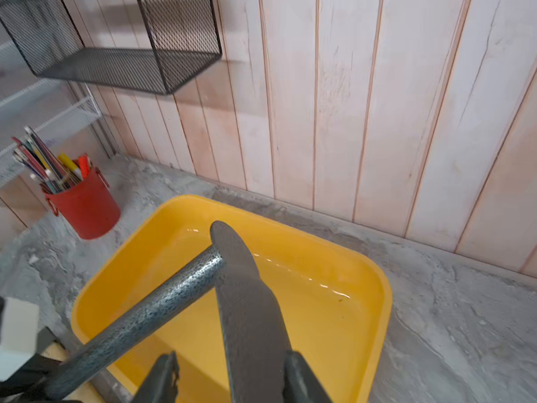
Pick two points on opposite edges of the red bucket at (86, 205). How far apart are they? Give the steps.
Real span ≈ 10.7 cm
Edges: (74, 186), (99, 236)
Span in pixels = √((99 - 74)² + (236 - 186)²) = 56 px
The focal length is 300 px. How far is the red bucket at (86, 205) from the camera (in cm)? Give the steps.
Depth = focal length · real span / span in pixels = 300 · 10.7 / 56 = 57.3 cm
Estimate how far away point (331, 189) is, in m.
0.501
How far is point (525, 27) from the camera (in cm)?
26.6
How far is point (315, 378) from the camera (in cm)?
7.9
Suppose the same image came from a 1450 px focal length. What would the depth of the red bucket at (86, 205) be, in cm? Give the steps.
Depth = focal length · real span / span in pixels = 1450 · 10.7 / 56 = 277.1 cm
